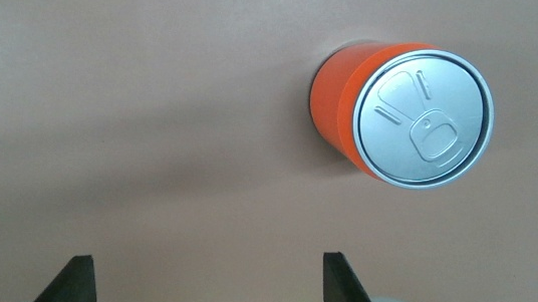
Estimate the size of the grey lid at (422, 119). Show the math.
Actual size: about 16.3 cm
Edges: (372, 170), (474, 68)
Size in the image = sqrt((474 - 372)^2 + (170 - 68)^2) = 144 px
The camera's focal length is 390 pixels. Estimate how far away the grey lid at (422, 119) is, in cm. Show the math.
Distance = focal length * actual size / size in the image = 390 * 16.3 / 144 = 44.1 cm
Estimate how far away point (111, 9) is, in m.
0.608
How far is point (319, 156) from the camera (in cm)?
64.5
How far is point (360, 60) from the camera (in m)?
0.485
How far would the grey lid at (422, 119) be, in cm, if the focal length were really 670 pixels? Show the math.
Distance = focal length * actual size / size in the image = 670 * 16.3 / 144 = 75.8 cm
